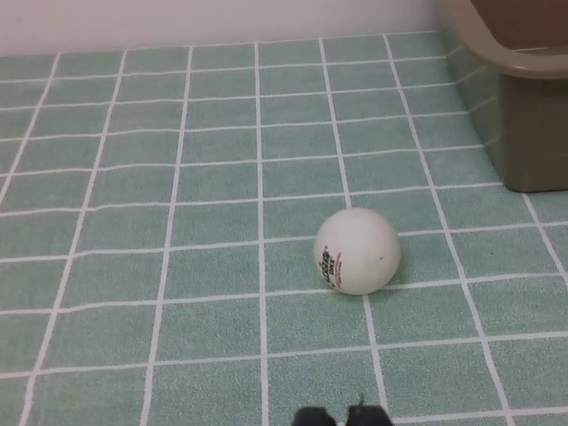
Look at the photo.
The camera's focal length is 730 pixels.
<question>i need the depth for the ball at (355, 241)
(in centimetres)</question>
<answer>31.4</answer>
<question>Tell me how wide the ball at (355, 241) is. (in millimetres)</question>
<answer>38</answer>
